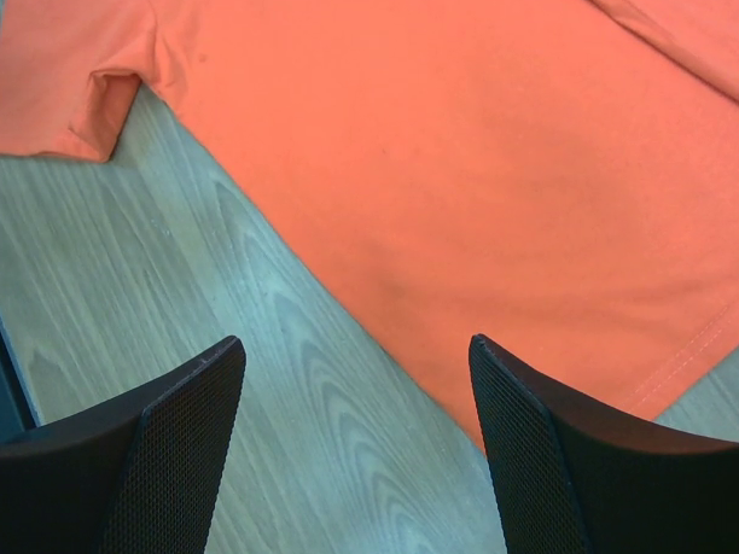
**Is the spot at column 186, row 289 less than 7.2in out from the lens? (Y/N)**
N

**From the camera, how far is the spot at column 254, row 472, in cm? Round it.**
about 29cm

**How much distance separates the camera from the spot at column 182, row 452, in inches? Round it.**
about 4in

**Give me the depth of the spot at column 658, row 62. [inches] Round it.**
about 12in

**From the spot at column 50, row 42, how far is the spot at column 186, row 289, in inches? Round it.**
about 9in

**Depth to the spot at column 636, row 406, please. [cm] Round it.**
about 26cm

